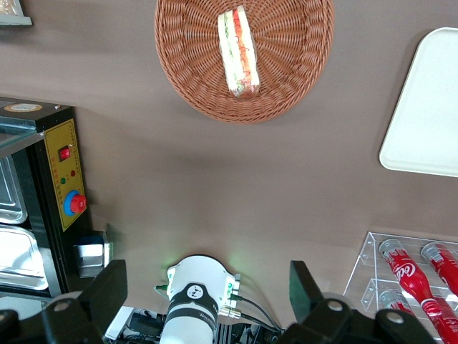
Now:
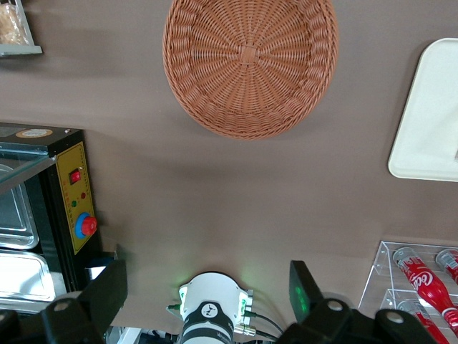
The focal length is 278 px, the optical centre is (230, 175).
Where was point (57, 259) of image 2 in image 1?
[45, 235]
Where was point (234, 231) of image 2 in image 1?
[223, 215]
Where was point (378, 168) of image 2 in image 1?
[369, 159]
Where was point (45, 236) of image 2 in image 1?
[33, 211]
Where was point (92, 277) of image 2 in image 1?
[82, 256]
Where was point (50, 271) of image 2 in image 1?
[39, 246]
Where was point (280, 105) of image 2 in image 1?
[273, 90]
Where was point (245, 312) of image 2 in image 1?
[232, 295]
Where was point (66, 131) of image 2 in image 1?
[56, 107]
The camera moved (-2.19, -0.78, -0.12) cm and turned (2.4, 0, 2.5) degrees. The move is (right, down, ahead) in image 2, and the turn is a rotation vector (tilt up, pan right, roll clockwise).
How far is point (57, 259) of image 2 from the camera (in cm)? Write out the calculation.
Same point in image 1: (45, 235)
Lens distortion: small
Without the rotation = (45, 235) rotated by (-2.4, 0, -2.5) degrees = (46, 255)
Disparity in x = 46 - 57 = -11 px
Pixels from centre = 46 - 230 = -184 px
Depth = (focal length * move right - pixels from centre * move ahead) / disparity = (278 * (-2.19) - (-184) * (-0.12)) / (-11) = (-608.82 - 22.08) / (-11) = -630.9 / (-11) = 57.4 cm
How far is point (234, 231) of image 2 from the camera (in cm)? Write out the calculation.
Same point in image 1: (223, 215)
Lens distortion: small
Without the rotation = (223, 215) rotated by (-2.4, 0, -2.5) degrees = (225, 227)
Disparity in x = 225 - 234 = -9 px, too small to triangulate
Depth by eye ≈ 67.7 cm
